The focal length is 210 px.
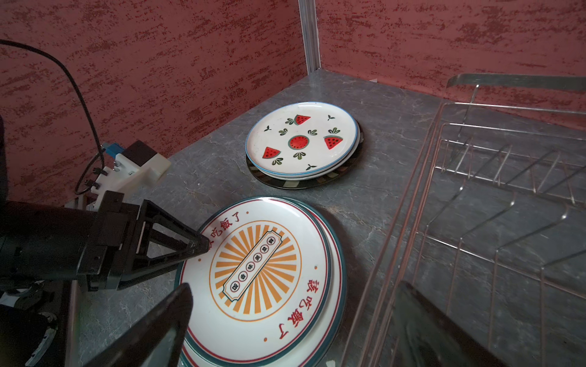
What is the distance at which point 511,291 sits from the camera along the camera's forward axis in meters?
0.20

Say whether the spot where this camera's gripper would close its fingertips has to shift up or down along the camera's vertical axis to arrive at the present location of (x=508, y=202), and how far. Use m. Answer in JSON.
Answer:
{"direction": "up", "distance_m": 0.022}

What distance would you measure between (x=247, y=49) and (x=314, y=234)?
0.52 m

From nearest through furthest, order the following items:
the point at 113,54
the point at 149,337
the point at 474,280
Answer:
1. the point at 149,337
2. the point at 474,280
3. the point at 113,54

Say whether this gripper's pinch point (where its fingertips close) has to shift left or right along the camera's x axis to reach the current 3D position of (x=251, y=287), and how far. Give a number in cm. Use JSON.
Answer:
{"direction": "left", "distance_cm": 4.2}

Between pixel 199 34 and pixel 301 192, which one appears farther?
pixel 199 34

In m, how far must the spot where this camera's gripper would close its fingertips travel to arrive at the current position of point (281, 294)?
0.15

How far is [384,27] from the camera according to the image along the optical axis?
47.7 centimetres

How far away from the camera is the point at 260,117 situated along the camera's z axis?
543 millimetres

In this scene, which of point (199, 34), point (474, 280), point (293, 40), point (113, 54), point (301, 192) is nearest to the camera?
point (474, 280)

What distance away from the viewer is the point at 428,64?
0.45m

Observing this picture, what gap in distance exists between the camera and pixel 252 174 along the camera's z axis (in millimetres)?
401

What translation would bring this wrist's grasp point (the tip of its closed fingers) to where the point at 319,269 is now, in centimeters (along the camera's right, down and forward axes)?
(3.5, 4.4, 13.5)

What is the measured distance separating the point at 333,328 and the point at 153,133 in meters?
0.55

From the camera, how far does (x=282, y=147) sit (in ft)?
1.26

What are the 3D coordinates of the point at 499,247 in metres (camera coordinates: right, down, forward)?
(0.235, 0.073, 0.230)

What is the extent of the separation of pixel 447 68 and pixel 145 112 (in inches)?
26.55

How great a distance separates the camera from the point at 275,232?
0.897 ft

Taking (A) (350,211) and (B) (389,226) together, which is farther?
(A) (350,211)

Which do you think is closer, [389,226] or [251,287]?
[251,287]

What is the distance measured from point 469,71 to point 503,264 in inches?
13.95

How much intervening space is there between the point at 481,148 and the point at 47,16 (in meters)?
0.74

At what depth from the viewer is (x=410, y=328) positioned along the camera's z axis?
78 millimetres

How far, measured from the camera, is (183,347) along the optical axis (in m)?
0.20

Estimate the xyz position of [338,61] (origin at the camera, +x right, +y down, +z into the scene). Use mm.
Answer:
(152, -337, 633)

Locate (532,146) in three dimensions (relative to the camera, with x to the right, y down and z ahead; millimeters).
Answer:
(364, -44, 307)

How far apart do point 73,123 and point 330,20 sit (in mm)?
659
